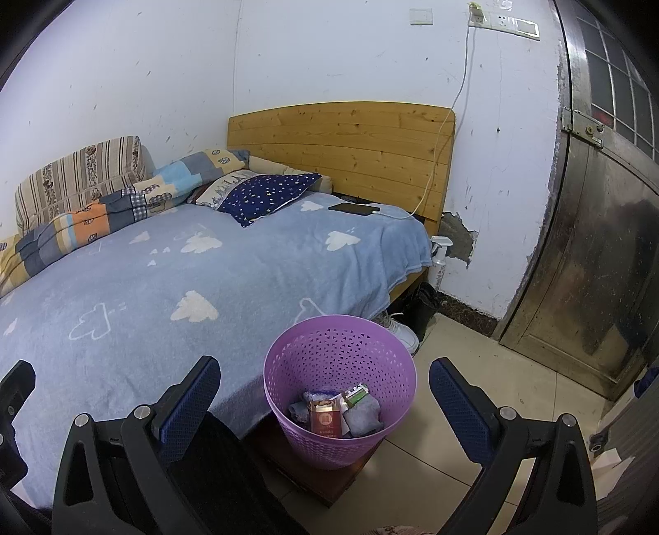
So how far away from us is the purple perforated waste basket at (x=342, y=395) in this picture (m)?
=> About 0.428 metres.
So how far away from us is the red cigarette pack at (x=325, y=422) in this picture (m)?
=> About 0.381 metres.
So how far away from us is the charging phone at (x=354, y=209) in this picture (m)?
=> About 0.782 metres.
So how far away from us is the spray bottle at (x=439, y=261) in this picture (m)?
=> About 0.840 metres.
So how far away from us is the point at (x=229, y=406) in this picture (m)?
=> About 0.323 metres.
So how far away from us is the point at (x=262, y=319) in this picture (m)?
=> About 0.420 metres.
